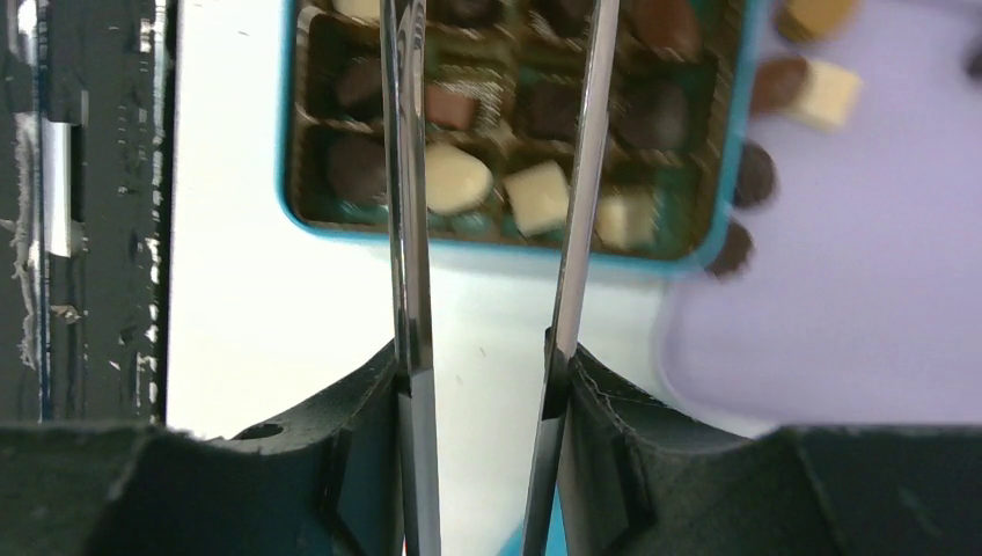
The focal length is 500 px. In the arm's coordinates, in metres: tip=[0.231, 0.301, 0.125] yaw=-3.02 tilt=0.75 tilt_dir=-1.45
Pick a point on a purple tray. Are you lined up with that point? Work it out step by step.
Purple tray: pixel (833, 338)
Going straight down, the gripper lands at: (484, 282)
Error right in the picture ≈ 0.185 m
Error up in the picture ≈ -0.029 m
Picture right, in the arm's axes = (cos(yaw), sin(yaw)) = (cos(-3.02), sin(-3.02)) = (-0.993, -0.121)
Picture up, in the arm's axes = (-sin(yaw), cos(yaw)) = (0.121, -0.993)
Move = error right * picture right + error up * picture up = 0.185 * (-0.993, -0.121) + (-0.029) * (0.121, -0.993) = (-0.187, 0.006) m
New position = tip + move = (0.231, 0.301) + (-0.187, 0.006) = (0.044, 0.307) m
Distance to move = sqrt((-0.187)^2 + 0.006^2) = 0.187 m
Lined up (within 0.02 m)? 0.187 >= 0.02, so no
